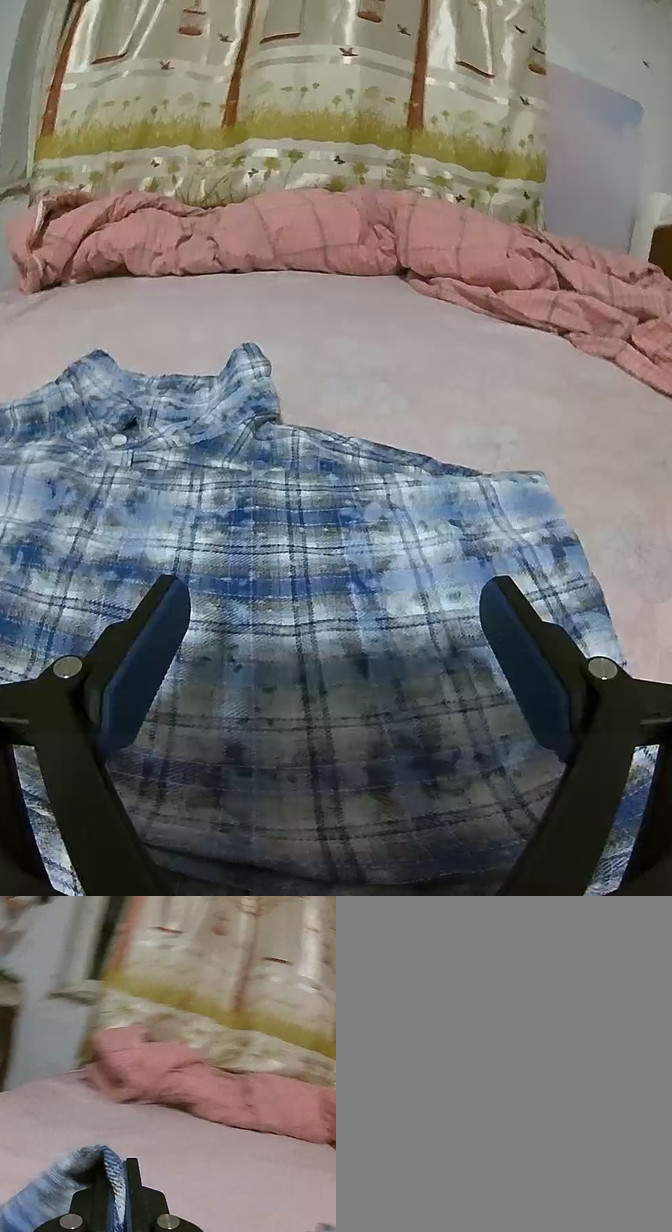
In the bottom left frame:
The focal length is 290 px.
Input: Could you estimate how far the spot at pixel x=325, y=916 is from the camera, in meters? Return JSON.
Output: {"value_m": 1.107}
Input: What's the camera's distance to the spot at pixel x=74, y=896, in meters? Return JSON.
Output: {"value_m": 1.236}
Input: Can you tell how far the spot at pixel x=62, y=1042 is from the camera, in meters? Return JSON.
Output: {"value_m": 1.284}
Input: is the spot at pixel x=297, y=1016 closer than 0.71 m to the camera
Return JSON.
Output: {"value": false}
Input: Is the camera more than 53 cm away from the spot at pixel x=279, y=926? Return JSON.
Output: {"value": true}
